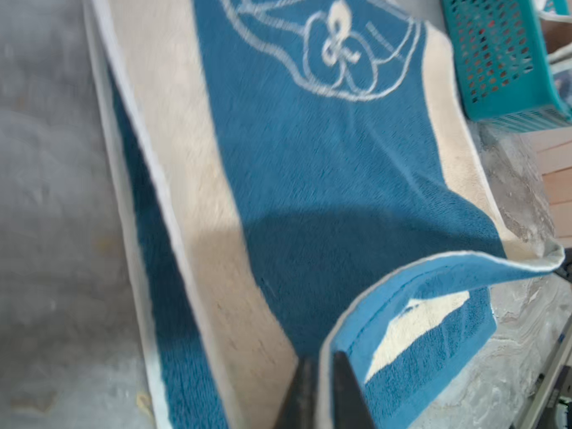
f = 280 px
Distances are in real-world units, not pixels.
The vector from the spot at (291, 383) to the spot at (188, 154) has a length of 12.2 cm.
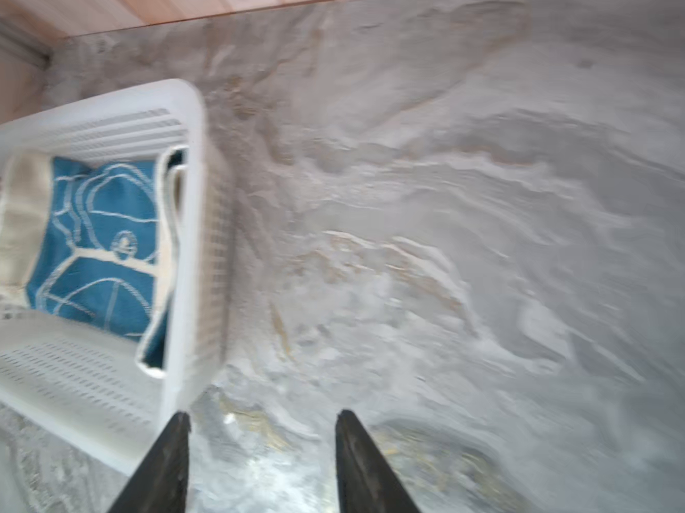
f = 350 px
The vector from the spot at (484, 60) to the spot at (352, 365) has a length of 22.9 cm.
